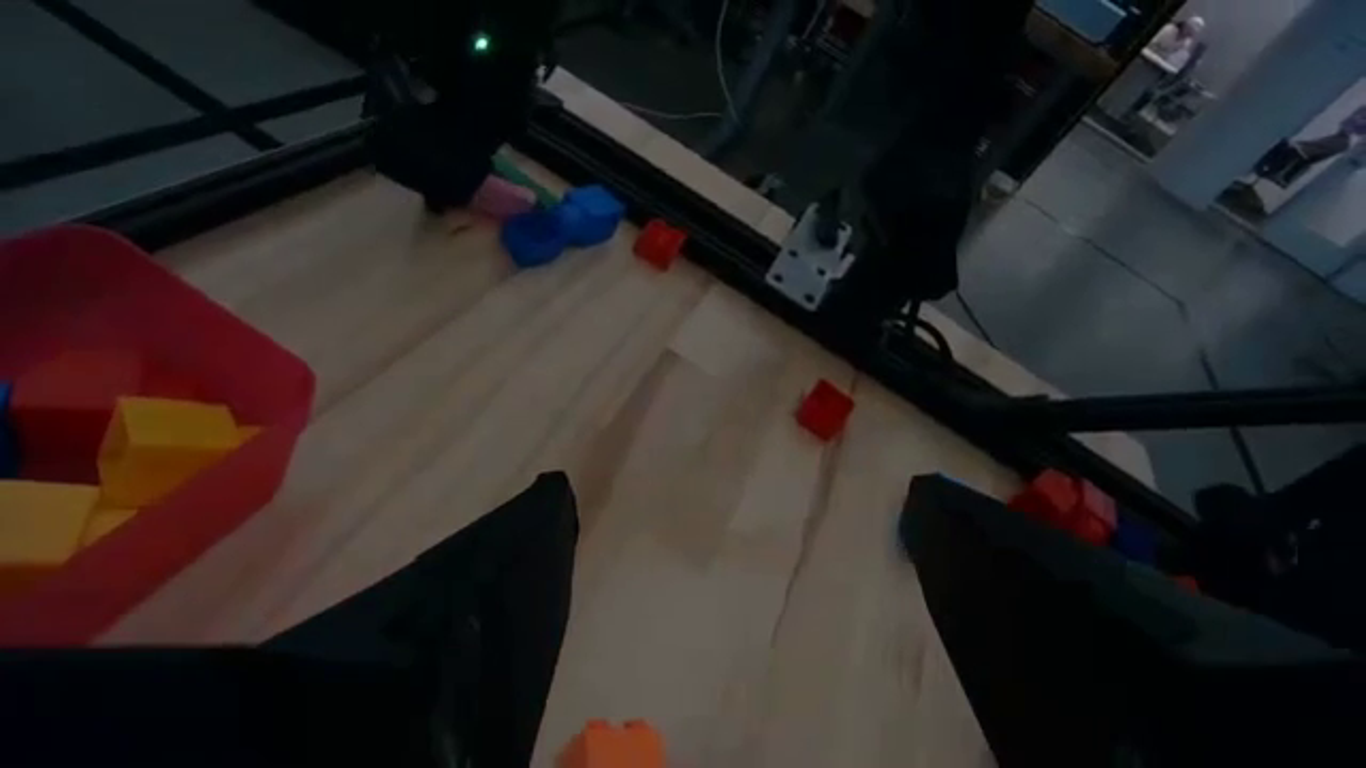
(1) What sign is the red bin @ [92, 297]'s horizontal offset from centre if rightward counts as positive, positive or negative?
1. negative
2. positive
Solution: 1
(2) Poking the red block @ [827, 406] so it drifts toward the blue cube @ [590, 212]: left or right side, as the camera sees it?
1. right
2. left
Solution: 1
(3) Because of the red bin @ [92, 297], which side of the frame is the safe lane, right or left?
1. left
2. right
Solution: 2
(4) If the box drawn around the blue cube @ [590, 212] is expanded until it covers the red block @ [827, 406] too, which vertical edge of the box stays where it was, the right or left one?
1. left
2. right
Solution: 1
